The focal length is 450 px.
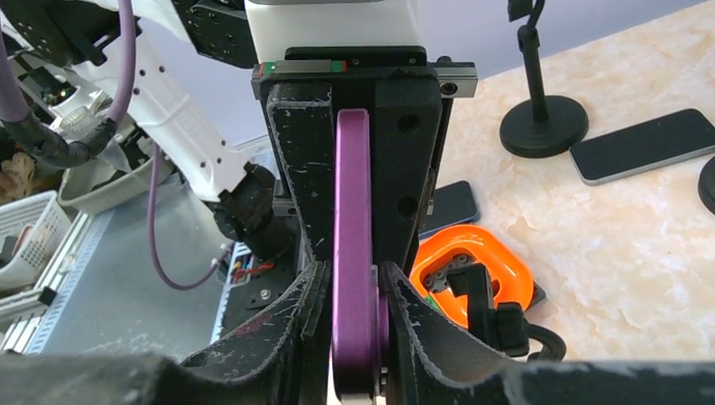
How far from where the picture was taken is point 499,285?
0.447m

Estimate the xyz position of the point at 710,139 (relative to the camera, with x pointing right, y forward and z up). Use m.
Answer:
(0.386, 0.478, 0.069)

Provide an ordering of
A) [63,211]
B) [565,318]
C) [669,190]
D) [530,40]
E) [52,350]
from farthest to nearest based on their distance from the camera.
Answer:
[63,211] → [52,350] → [530,40] → [669,190] → [565,318]

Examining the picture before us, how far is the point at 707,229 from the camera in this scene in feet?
1.397

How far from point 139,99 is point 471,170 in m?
0.410

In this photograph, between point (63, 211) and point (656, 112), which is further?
point (63, 211)

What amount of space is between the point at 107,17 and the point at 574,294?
513 mm

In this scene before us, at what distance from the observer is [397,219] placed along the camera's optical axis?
0.165 m

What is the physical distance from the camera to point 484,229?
534 millimetres

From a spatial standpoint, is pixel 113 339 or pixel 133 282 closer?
pixel 113 339

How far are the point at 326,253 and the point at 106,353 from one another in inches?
24.89

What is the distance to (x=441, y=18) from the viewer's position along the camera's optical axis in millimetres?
727

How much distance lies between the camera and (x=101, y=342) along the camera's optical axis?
0.672 meters

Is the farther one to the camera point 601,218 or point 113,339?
point 113,339

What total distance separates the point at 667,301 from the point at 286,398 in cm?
44.1

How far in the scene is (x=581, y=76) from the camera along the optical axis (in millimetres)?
646

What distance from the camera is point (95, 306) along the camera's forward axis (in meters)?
0.741

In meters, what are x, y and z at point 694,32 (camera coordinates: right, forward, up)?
(0.470, 0.611, 0.236)

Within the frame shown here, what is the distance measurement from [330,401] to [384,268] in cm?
38.7

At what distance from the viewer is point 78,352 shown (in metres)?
0.678

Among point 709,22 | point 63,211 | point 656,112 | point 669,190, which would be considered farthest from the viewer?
point 63,211

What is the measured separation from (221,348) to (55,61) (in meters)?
0.435

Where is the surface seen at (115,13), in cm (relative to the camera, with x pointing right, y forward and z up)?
(-22.1, 41.2, 17.2)
